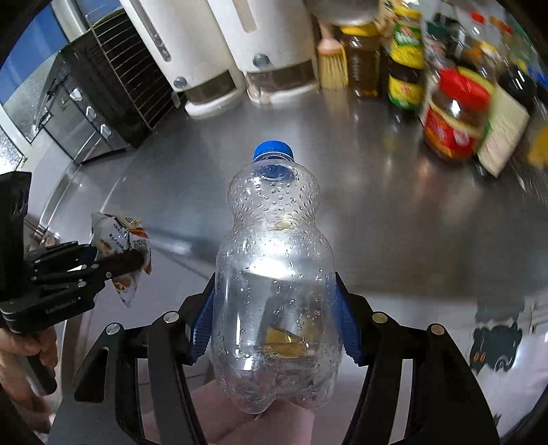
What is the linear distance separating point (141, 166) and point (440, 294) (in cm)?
50.7

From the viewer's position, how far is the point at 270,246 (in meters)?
0.093

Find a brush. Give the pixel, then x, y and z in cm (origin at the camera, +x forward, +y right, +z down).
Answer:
(332, 65), at (28.3, 10.4, -28.1)

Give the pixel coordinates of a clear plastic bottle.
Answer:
[274, 259]

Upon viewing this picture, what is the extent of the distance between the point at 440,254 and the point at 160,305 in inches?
11.89

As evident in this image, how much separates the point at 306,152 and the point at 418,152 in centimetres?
15.4

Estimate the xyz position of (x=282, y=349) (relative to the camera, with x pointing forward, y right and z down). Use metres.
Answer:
(0.069, 0.003, 0.047)

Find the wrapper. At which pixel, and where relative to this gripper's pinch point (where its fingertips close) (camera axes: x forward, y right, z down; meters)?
(119, 240), offset (0.017, -0.134, -0.023)

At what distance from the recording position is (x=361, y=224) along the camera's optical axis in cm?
19.4

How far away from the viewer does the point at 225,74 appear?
0.344 metres

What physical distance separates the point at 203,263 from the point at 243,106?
310 mm

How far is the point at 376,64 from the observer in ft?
0.761

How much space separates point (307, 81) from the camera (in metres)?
0.321

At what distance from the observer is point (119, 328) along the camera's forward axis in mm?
62

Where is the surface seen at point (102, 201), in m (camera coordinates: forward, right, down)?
(0.350, -0.378, -0.053)

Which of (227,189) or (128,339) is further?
(227,189)

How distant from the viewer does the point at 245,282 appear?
0.087m

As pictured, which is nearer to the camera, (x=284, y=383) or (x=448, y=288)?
(x=284, y=383)

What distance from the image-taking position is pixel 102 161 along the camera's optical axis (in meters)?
0.471

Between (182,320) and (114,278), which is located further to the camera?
(114,278)
